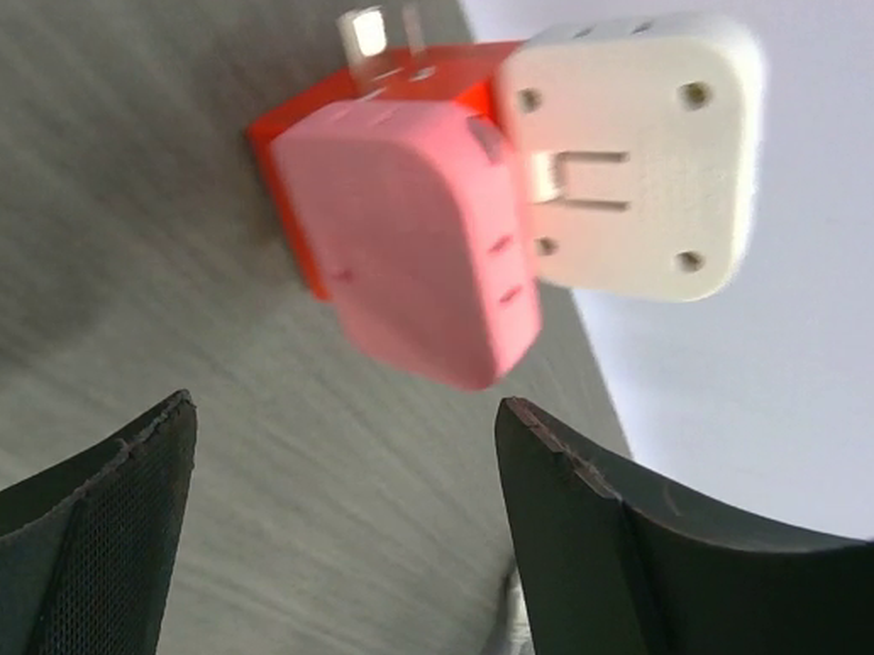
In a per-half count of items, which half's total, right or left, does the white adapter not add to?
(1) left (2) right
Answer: 1
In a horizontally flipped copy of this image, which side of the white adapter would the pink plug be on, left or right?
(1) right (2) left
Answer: 1
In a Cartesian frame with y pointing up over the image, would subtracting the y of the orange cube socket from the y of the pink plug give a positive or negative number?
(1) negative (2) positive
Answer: 1
